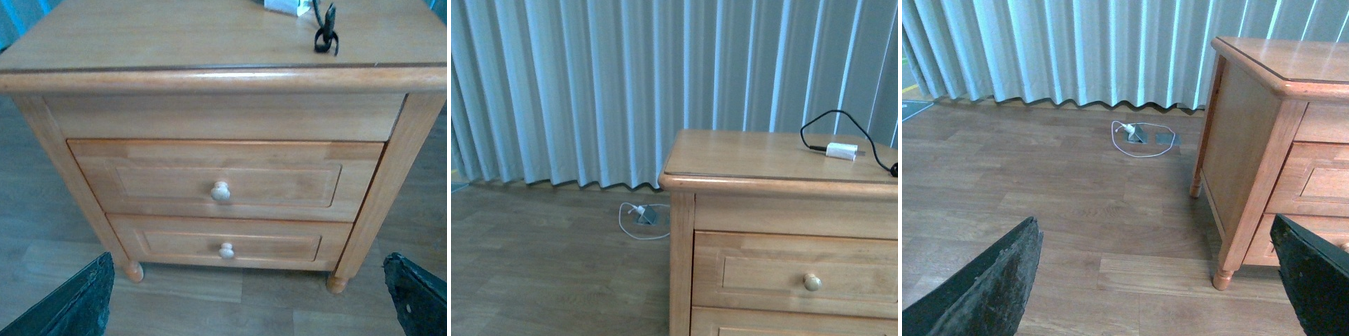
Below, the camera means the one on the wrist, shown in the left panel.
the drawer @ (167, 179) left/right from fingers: Left by 75 millimeters
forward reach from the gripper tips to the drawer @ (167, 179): 318 millimeters
